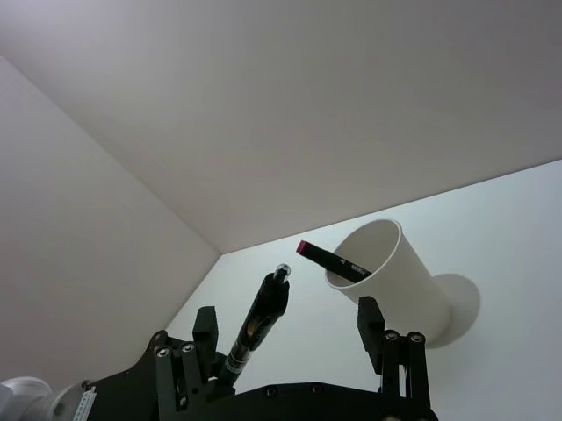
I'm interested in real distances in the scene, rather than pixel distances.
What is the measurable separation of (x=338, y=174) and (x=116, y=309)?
0.646 meters

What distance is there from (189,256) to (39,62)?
61.4 cm

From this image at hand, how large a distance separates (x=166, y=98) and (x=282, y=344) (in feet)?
1.670

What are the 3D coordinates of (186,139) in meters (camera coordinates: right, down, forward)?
(-0.201, -0.154, 0.750)

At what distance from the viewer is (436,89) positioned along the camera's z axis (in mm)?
419

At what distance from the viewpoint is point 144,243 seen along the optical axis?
928mm

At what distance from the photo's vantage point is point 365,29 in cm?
41.1

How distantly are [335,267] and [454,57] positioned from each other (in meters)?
0.270

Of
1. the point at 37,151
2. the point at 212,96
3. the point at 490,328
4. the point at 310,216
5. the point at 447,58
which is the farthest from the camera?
the point at 37,151

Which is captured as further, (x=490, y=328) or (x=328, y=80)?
(x=328, y=80)

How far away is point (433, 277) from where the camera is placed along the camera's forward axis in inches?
16.12

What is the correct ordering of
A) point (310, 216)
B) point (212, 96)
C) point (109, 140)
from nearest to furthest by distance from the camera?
point (212, 96) → point (310, 216) → point (109, 140)

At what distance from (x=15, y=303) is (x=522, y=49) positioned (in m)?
0.972

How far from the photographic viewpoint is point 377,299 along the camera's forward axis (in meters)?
0.311

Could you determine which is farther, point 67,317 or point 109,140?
point 109,140

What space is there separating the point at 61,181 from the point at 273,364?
0.687 m

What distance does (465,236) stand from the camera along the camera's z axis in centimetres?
42.7

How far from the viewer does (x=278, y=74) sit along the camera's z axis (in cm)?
52.1

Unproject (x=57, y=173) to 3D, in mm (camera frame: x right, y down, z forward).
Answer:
(-537, -91, 831)

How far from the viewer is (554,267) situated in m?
0.324

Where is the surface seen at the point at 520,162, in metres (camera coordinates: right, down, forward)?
(0.302, -0.060, 0.429)

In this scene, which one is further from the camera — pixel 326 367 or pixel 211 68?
pixel 211 68

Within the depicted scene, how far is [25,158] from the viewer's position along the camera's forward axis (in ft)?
2.603
